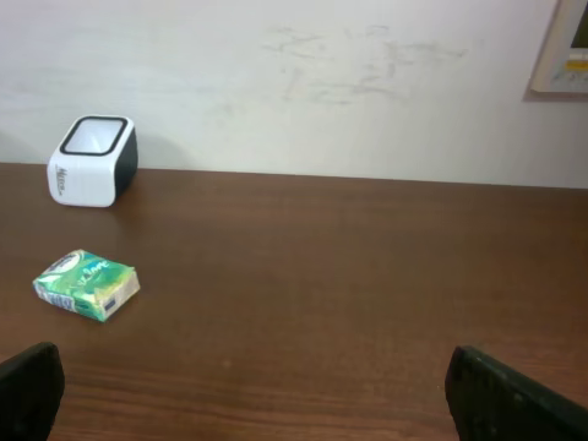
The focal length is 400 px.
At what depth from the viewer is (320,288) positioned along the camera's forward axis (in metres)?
0.393

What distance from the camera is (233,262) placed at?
1.373 ft

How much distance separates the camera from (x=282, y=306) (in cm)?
36.5

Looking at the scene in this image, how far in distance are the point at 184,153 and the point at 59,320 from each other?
35.6 centimetres

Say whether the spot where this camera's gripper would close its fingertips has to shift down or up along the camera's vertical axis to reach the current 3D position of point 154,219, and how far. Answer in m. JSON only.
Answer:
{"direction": "up", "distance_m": 0.035}

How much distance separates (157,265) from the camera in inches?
15.89

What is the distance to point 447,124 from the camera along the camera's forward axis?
2.006 ft

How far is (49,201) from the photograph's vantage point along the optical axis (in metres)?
0.507

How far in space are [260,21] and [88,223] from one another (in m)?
0.349

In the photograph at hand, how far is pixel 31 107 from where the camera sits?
57.6cm

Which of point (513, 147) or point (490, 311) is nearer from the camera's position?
point (490, 311)

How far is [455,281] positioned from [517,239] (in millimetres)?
141

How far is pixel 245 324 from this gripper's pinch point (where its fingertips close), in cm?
25.6

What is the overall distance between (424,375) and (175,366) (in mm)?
189

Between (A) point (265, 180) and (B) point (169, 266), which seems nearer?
(B) point (169, 266)

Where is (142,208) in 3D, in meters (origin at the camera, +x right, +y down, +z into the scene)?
(-0.201, -0.015, 0.508)

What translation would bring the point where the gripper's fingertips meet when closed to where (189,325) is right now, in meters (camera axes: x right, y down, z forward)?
(-0.080, 0.056, 0.240)

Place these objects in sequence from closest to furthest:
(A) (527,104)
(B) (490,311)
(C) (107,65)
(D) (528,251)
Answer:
(B) (490,311), (D) (528,251), (C) (107,65), (A) (527,104)

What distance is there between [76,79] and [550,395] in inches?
25.80

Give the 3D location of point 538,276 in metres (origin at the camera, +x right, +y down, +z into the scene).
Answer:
(0.254, 0.058, 0.442)

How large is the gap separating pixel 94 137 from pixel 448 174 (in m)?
0.531

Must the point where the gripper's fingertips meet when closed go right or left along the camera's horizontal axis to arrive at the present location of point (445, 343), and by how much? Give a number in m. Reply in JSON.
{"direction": "right", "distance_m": 0.134}

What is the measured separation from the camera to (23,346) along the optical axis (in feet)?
0.972

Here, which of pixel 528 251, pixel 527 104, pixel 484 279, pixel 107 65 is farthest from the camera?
pixel 527 104

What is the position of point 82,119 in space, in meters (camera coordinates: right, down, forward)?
(-0.302, -0.145, 0.538)

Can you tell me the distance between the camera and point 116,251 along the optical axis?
418mm

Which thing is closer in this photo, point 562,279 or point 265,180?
point 562,279
